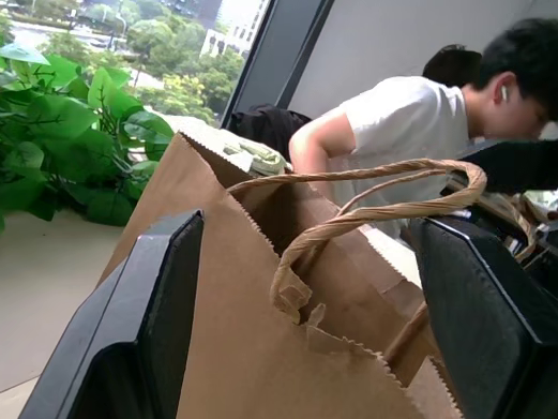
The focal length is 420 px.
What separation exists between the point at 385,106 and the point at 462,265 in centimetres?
85.4

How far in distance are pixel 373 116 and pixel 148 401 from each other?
2.848 ft

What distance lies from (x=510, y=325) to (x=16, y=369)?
26.0 cm

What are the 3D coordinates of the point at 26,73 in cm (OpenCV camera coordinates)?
(-23.8, -12.9, 39.2)

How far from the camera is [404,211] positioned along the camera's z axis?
0.104m

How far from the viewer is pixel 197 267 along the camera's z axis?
10.0 cm

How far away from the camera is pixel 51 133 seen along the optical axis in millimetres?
361

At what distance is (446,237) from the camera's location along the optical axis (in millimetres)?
86

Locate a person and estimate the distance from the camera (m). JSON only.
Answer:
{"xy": [413, 116], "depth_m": 0.877}

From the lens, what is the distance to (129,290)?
68 mm

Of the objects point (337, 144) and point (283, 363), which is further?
point (337, 144)

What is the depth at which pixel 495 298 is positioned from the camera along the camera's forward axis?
0.223 feet

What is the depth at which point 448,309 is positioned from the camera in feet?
0.277

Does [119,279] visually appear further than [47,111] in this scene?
No

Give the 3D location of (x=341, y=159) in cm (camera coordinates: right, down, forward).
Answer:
(13.1, -10.5, 89.4)

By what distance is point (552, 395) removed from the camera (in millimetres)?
62

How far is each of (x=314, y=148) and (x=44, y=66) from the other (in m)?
0.547
